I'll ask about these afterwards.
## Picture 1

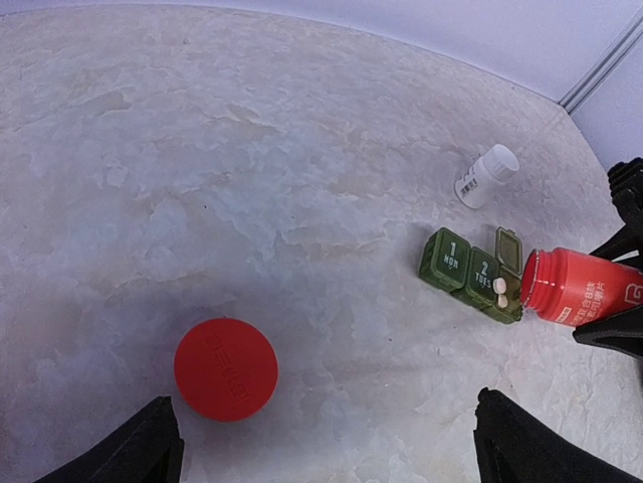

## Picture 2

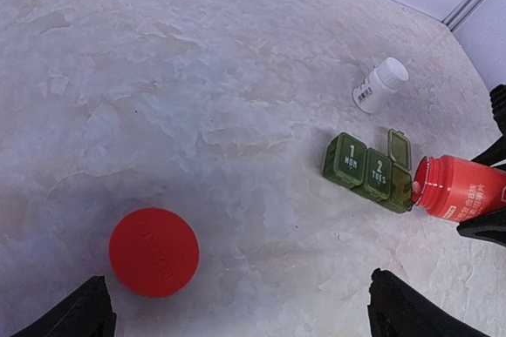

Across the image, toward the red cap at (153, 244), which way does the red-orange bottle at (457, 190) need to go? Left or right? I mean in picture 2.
left

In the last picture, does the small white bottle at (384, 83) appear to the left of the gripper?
no

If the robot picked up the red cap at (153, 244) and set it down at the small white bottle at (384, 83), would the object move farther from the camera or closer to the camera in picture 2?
farther

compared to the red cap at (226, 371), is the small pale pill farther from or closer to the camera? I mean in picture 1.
farther

